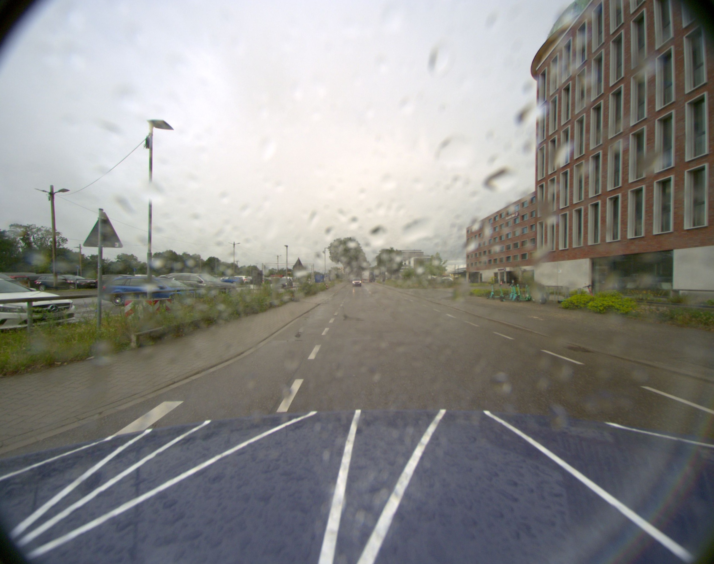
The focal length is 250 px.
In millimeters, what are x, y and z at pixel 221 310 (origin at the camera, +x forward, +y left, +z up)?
(9614, 5255, -982)

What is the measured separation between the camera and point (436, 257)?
44488mm

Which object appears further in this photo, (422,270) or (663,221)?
(422,270)

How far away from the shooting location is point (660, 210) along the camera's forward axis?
45.5ft

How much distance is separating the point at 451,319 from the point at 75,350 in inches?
466

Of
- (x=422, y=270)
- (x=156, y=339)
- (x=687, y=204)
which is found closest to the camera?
(x=156, y=339)

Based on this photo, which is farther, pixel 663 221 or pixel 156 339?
pixel 663 221

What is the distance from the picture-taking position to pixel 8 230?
74795 mm

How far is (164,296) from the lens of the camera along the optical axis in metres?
9.97

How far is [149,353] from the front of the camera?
5.52m

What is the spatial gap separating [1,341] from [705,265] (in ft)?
80.8

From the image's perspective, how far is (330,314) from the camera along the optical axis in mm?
11964

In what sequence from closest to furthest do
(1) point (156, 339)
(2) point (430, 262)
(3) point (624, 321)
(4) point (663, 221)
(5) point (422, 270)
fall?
1. (1) point (156, 339)
2. (3) point (624, 321)
3. (4) point (663, 221)
4. (2) point (430, 262)
5. (5) point (422, 270)

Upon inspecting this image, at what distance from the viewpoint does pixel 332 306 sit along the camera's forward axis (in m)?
15.8

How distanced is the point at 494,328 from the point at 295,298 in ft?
47.0

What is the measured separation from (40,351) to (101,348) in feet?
2.59

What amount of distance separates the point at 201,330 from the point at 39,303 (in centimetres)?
398

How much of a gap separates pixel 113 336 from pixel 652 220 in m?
23.8

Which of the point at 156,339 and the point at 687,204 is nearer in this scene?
the point at 156,339

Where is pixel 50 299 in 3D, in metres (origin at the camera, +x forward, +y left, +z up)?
(7.30, 8.98, -0.43)

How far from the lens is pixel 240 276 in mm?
45264

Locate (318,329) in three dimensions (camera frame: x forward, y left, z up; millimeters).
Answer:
(8327, 1319, -1496)

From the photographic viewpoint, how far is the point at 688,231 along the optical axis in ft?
41.3
